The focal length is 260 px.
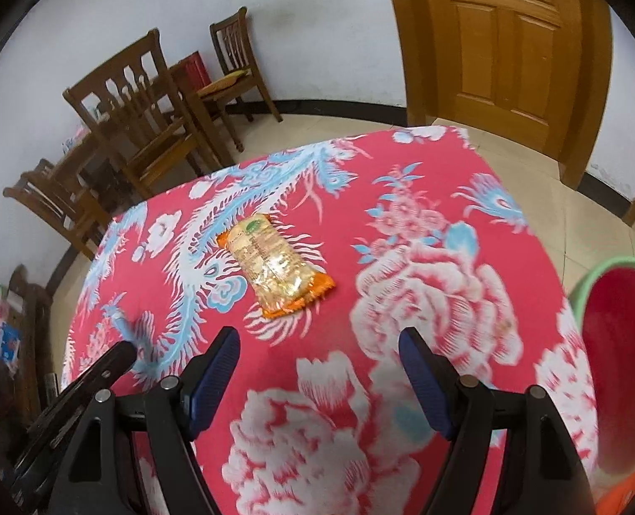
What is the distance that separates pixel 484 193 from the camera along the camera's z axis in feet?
0.64

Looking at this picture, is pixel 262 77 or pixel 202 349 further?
pixel 262 77

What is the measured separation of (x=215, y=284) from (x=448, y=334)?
0.18 metres

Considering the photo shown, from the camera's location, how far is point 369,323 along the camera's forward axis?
0.16m

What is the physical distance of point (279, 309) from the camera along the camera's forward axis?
0.17 m

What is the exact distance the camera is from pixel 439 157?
0.23 metres

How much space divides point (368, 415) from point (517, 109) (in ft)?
4.90

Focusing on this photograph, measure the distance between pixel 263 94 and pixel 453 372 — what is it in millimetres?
1840

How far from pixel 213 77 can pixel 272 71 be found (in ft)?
2.10

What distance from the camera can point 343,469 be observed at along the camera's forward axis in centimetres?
10.8

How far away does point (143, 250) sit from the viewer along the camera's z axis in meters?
0.27

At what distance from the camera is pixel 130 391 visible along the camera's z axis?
0.540ft

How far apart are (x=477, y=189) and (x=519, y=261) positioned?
8.1cm

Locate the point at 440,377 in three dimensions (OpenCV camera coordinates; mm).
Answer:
(42, 41, 73)

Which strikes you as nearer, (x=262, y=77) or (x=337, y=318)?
(x=337, y=318)

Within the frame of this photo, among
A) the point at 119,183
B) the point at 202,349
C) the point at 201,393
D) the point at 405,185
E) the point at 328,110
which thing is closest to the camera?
the point at 201,393

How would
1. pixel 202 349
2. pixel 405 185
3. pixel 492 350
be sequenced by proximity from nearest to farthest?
pixel 492 350
pixel 202 349
pixel 405 185

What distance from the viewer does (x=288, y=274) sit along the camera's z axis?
173 mm

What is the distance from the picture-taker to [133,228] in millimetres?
312

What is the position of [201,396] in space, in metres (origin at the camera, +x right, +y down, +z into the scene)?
(-0.038, 0.045, 0.069)

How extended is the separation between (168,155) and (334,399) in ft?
3.65

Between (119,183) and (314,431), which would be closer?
(314,431)

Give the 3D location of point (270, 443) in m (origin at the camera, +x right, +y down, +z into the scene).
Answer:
(-0.029, 0.114, 0.126)
